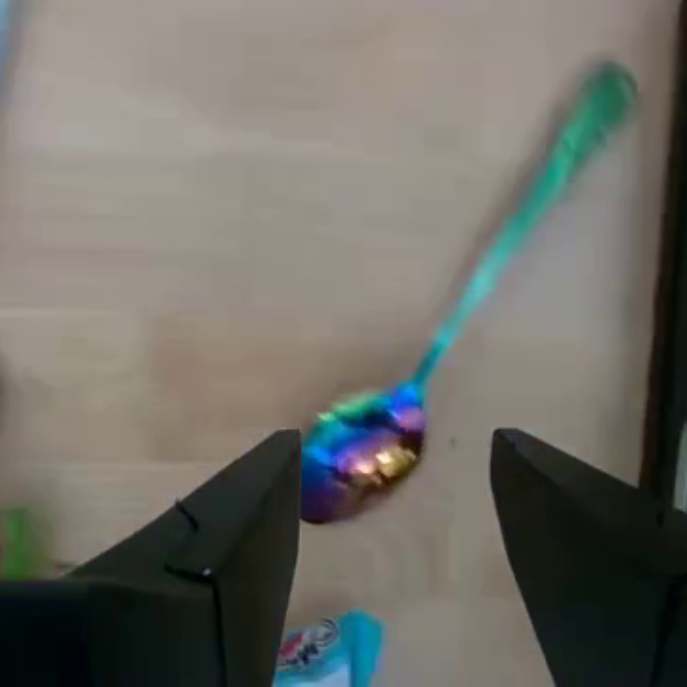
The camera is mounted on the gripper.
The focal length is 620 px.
How far ahead of the fingertips is the rainbow spoon at (378, 443), measured along the gripper's pointing direction? Tell me briefly.
Around 79mm to go.

